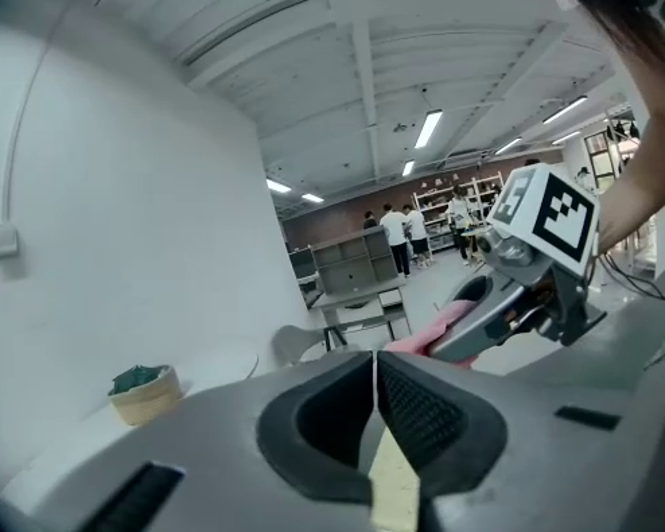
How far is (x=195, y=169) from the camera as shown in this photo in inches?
45.81

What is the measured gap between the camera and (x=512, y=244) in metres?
0.126

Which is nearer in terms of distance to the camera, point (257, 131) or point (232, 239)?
point (232, 239)

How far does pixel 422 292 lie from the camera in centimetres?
313.6

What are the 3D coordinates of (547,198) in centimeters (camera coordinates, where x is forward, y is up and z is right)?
(8.8, 4.5, 14.7)

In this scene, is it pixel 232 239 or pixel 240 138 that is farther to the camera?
pixel 240 138

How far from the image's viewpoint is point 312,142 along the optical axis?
279.2 cm

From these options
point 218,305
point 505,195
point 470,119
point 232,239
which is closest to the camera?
point 505,195

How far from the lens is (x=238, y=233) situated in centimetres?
150.5

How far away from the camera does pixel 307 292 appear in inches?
190.71

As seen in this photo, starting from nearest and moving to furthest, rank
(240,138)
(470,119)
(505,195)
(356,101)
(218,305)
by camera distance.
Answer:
(505,195) < (218,305) < (240,138) < (356,101) < (470,119)

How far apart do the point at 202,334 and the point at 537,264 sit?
127.8 cm

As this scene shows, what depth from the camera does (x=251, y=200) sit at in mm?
1738

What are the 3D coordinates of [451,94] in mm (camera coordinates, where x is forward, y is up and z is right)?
(1936, 2411, 1575)

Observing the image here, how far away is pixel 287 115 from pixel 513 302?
275.8 cm

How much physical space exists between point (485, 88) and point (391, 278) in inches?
121.57

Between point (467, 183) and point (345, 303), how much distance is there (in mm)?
4306

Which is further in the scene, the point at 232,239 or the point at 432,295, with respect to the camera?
the point at 432,295

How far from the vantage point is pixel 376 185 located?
4.333 meters

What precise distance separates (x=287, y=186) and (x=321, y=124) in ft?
4.458

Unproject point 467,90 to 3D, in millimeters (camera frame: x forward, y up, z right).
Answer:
(1824, 2475, 1799)

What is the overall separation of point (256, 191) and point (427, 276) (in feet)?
10.991

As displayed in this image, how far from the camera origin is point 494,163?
367.7cm
